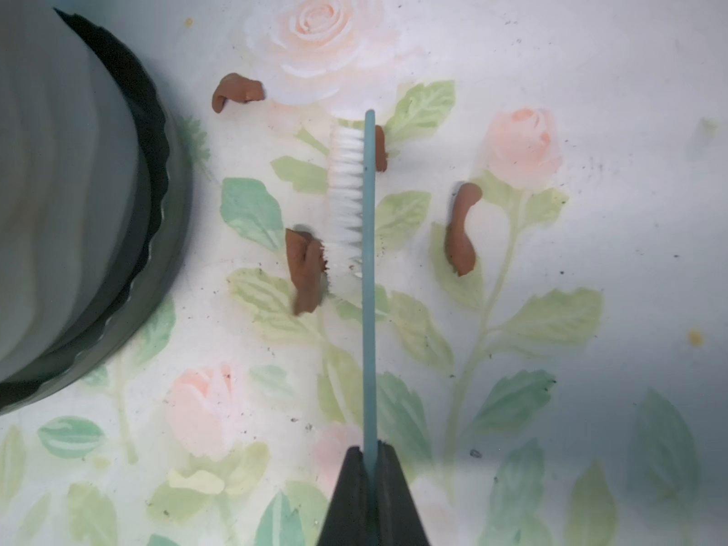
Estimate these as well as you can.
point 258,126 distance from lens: 19.1 centimetres
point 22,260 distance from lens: 11.2 centimetres
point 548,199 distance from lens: 17.4 centimetres
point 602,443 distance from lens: 14.8 centimetres
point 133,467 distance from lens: 15.3 centimetres
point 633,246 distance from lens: 16.7 centimetres
